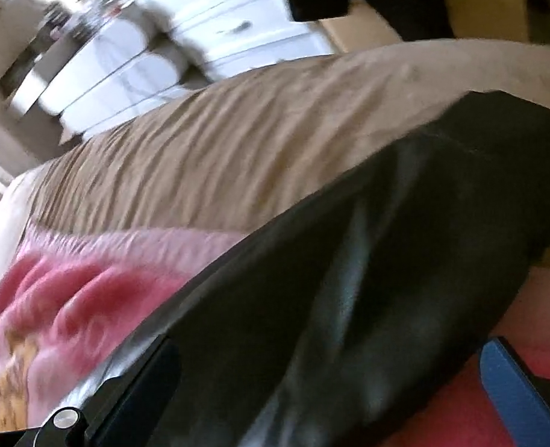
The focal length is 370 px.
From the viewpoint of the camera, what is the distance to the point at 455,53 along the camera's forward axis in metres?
0.229

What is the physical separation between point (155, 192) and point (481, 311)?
0.301m

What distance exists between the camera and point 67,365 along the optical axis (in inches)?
10.78

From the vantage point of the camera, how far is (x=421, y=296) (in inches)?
4.76

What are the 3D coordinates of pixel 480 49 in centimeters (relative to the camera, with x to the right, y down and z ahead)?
(14.5, -13.1, 22.0)

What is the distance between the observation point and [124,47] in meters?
1.217

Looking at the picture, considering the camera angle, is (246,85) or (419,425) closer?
(419,425)

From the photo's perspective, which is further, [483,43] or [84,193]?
[84,193]

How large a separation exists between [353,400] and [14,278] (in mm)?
559

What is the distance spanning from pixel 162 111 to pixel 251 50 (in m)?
0.809

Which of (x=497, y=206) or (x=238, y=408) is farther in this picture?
(x=238, y=408)

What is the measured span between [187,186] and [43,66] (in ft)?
6.386

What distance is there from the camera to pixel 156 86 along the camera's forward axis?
1.355 m

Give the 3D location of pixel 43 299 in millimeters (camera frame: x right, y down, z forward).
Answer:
(-254, 77, 337)

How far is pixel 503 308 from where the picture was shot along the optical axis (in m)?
0.113

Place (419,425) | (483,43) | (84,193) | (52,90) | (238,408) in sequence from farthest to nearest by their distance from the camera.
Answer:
(52,90) → (84,193) → (483,43) → (238,408) → (419,425)

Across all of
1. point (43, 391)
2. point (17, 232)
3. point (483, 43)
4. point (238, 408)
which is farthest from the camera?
point (17, 232)

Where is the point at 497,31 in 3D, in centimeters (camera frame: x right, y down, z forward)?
(47.8, -44.4, 63.7)

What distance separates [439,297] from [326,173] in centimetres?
12.5

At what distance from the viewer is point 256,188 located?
25.6cm

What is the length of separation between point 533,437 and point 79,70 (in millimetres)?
1845

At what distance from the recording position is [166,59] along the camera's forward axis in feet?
4.006

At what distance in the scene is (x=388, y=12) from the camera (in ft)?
2.215
